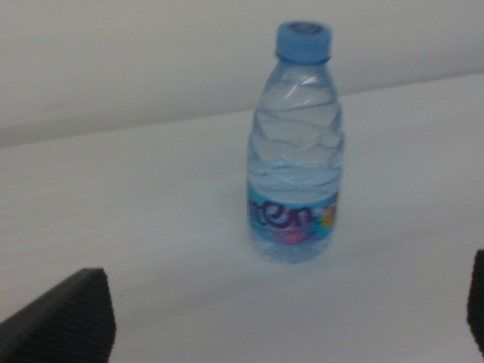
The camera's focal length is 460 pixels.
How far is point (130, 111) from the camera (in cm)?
52.7
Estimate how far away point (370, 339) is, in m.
0.298
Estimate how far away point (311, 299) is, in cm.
32.2
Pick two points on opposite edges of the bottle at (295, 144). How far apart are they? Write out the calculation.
Real size ≈ 16.2 cm
Edge pixels: (288, 262), (304, 21)
Size in pixels = √((304 - 288)² + (262 - 21)²) = 242 px
